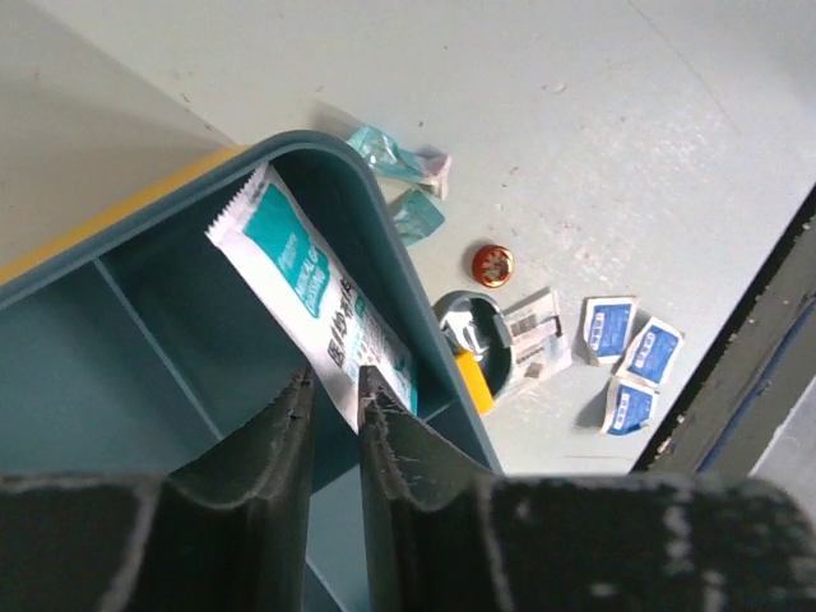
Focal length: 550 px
Suppose a check flags an error unless the blue packet at x=631, y=398 sits right of the gripper from the camera's view. Would the check pass? Yes
Explaining to a person looking back at the camera: is the white pouch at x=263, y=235 on their left or right relative to the blue packet at x=631, y=398? Right
Assuming the white pouch and the blue packet at x=631, y=398 were identical in real size, which would cover more pixels, the white pouch or the blue packet at x=631, y=398? The white pouch
